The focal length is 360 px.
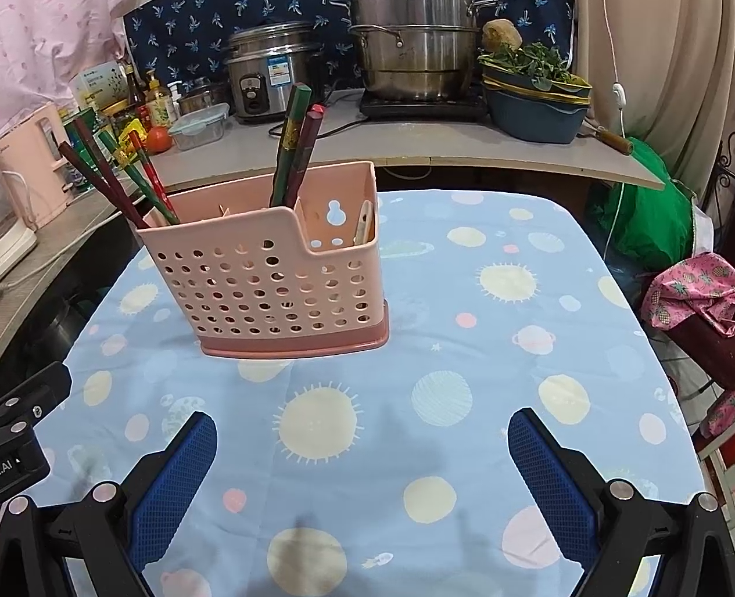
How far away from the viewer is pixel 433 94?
0.682m

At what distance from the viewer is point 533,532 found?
18.2 cm

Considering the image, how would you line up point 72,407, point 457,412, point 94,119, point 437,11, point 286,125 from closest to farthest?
point 286,125 → point 457,412 → point 72,407 → point 437,11 → point 94,119

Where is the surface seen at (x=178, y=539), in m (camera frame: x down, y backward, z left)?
(0.177, -0.194, 0.140)

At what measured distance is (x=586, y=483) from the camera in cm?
6.2

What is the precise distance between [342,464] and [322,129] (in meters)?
0.681

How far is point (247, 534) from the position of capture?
20.1cm

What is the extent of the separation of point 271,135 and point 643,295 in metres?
1.037

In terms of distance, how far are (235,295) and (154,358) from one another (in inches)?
5.77

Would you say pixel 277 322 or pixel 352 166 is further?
pixel 277 322

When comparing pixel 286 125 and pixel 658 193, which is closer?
pixel 286 125

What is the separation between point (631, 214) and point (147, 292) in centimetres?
97.3

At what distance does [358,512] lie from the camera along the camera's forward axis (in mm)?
211

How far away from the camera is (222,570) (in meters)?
0.179

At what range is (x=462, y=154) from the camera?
566 mm

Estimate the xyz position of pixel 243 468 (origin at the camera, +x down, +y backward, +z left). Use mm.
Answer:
(128, -239, 94)

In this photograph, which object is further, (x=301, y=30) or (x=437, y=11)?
(x=301, y=30)

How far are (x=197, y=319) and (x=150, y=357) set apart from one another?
0.092 meters

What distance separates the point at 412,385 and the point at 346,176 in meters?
0.173

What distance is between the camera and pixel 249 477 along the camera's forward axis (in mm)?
234

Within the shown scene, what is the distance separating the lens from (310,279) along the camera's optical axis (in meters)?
0.261

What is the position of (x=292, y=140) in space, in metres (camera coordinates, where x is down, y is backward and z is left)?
(-0.090, -0.187, 0.042)

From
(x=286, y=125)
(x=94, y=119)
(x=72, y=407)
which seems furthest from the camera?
(x=94, y=119)
